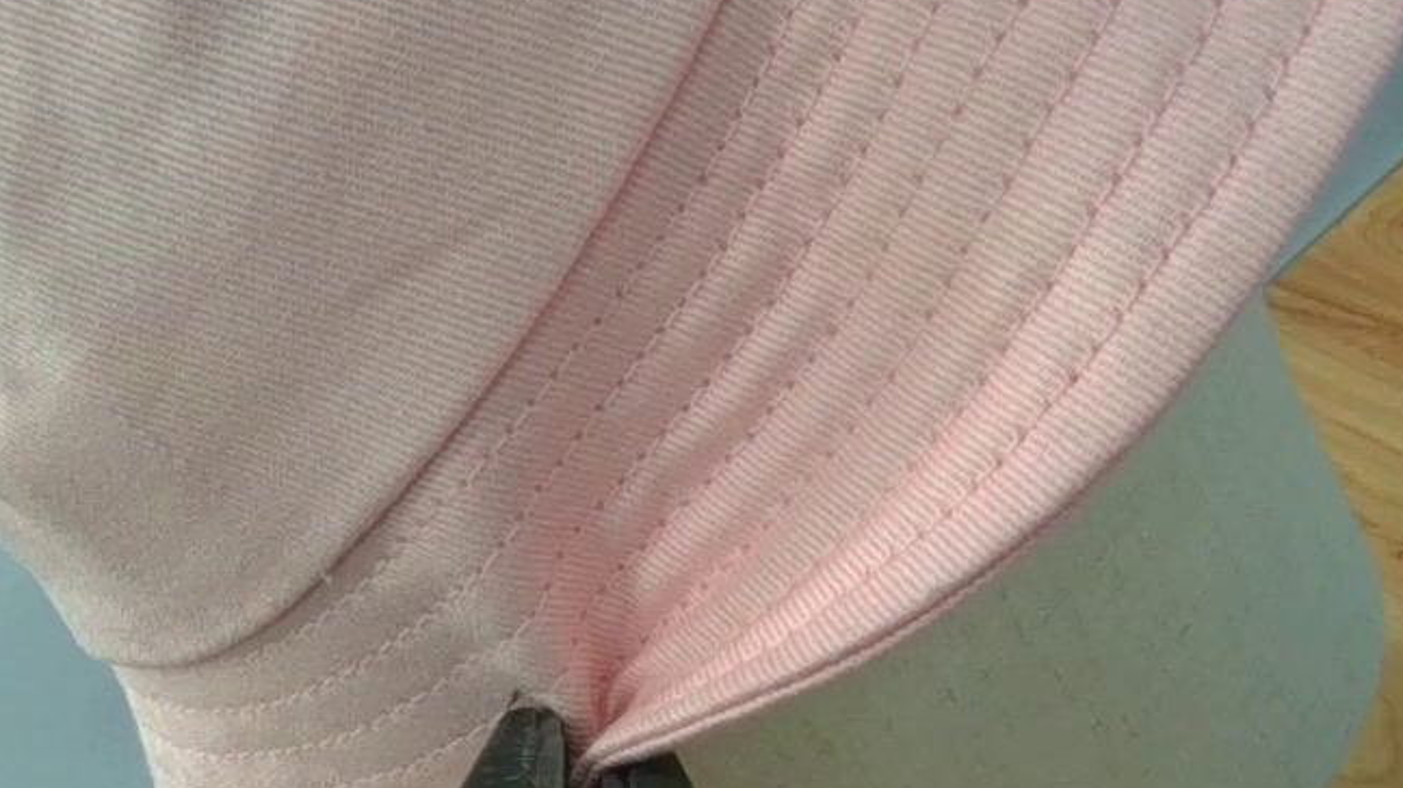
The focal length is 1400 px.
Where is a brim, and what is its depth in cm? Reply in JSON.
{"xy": [1001, 135], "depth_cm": 11.3}
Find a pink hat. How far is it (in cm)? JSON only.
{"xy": [509, 247], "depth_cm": 12.6}
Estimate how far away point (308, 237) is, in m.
0.127
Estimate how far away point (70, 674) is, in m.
0.703
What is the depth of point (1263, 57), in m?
0.103
